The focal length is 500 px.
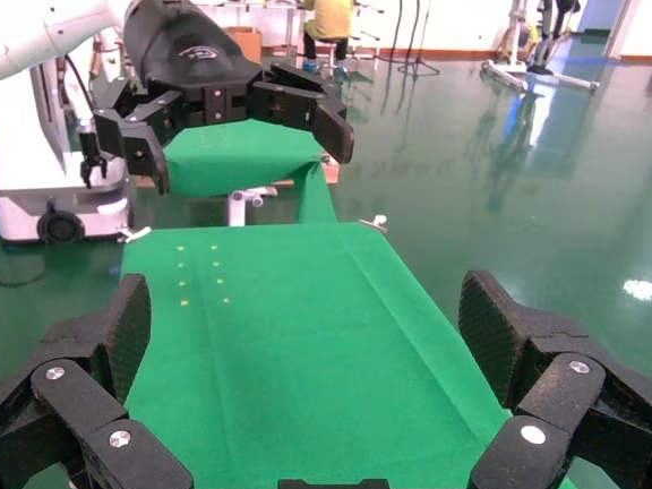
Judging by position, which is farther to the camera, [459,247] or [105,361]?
[459,247]

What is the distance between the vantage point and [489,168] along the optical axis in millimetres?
3001

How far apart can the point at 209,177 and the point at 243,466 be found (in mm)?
981

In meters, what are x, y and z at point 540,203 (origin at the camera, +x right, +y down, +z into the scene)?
(1.088, -0.209, 2.655)

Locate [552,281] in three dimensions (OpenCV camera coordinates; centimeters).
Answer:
(90.5, 15.0, 208.1)

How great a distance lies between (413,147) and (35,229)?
2.269 m

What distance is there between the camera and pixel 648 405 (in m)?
0.099

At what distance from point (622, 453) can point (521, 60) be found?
535.9 centimetres

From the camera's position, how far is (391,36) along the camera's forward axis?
4.907 m

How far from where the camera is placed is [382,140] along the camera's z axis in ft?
10.892

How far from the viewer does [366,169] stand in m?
2.937

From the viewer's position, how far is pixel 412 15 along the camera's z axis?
15.874ft

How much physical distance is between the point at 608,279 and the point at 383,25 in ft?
11.694

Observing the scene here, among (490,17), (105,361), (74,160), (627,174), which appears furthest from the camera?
(490,17)

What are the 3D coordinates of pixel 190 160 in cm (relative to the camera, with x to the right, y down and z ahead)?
(-38.8, -24.1, 138.4)

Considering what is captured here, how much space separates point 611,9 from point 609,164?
3261 mm

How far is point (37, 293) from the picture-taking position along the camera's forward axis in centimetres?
163.5

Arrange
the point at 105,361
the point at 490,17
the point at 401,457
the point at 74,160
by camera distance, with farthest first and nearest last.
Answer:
the point at 490,17
the point at 74,160
the point at 401,457
the point at 105,361

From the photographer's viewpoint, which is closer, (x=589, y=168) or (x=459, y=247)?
(x=459, y=247)

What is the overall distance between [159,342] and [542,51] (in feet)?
16.023

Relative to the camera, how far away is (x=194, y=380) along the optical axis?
27.26 inches

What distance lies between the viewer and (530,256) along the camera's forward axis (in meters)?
2.223

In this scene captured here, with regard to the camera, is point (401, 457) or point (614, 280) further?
point (614, 280)
